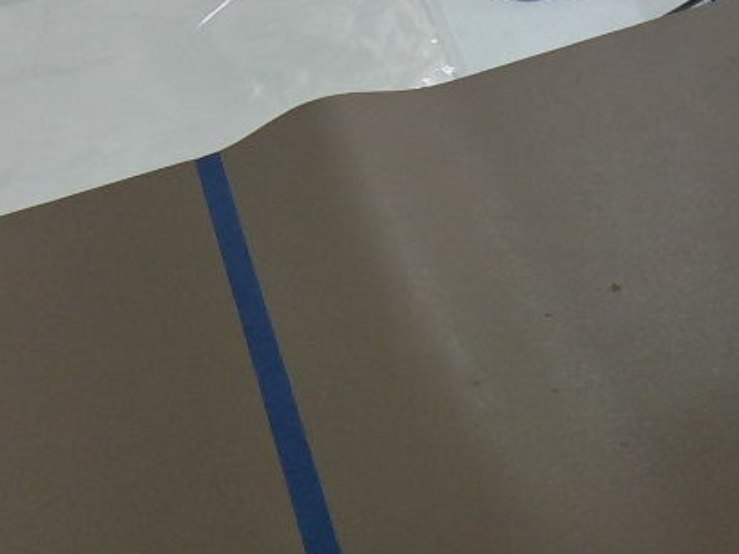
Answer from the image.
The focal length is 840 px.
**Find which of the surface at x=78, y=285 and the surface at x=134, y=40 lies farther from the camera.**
the surface at x=134, y=40

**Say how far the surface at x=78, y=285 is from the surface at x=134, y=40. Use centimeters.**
27.9 centimeters

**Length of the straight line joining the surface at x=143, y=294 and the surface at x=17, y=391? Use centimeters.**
5.3 centimeters

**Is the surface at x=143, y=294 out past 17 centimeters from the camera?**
yes

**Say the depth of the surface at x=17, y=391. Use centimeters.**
29.4 centimeters

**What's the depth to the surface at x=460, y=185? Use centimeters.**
32.1 centimeters

